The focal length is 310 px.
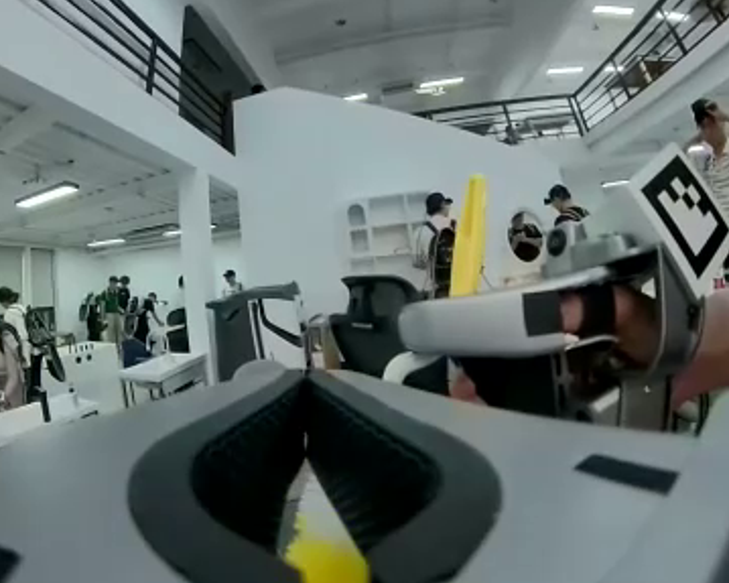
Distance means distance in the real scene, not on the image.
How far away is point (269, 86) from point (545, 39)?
19.843ft

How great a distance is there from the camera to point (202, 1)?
2432mm

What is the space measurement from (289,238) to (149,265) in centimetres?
414.1

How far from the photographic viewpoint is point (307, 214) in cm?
343.3

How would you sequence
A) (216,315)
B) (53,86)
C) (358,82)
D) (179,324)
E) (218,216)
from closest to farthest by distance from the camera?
1. (53,86)
2. (216,315)
3. (179,324)
4. (218,216)
5. (358,82)

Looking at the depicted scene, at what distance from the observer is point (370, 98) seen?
6.941 m

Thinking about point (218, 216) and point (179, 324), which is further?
point (218, 216)

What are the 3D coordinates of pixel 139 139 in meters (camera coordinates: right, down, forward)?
(-1.720, -1.120, 1.739)

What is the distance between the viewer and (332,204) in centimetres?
341.9

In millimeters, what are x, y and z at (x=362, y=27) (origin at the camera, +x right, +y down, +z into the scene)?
(189, -5409, 4903)

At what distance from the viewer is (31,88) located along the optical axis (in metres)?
0.802

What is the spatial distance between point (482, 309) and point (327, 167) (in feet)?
11.855

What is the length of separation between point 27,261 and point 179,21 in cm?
505.6

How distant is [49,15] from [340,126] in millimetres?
3158

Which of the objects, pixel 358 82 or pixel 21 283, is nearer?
pixel 21 283

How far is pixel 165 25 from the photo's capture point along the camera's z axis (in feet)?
6.888

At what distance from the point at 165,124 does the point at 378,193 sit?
7.618ft

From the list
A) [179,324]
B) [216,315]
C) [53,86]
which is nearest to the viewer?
[53,86]

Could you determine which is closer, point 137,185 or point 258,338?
point 258,338

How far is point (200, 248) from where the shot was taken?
261.6cm

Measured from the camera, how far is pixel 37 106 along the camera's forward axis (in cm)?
111.0

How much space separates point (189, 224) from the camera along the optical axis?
102.54 inches

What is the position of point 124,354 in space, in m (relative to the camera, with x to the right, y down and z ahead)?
(-2.792, 0.901, 3.034)
